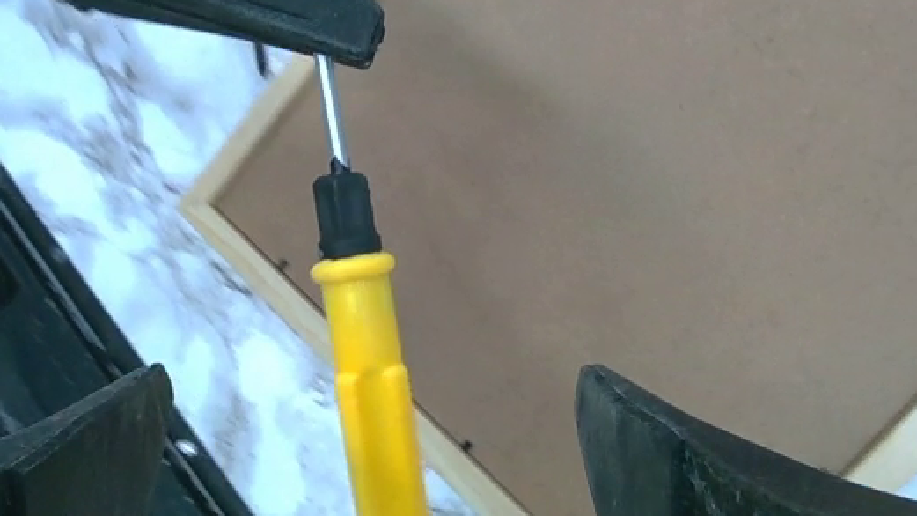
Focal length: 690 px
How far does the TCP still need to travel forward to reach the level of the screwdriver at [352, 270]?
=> approx. 0.7 inches
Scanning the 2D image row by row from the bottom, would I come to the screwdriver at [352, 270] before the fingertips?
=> no
